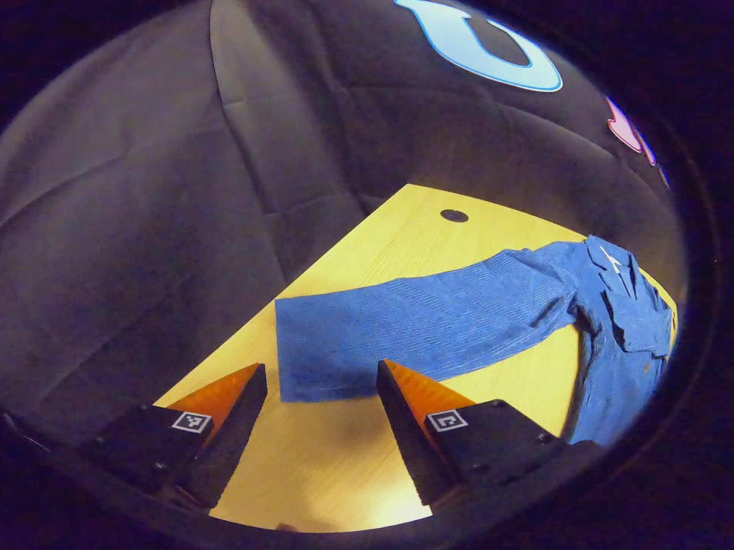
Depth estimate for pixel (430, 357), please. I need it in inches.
7.4
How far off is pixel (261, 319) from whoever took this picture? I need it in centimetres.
21.9
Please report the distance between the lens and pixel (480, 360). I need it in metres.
0.183
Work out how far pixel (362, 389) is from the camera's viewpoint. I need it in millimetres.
166
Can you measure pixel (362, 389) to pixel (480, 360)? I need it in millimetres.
104
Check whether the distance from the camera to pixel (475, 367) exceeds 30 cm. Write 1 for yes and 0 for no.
0
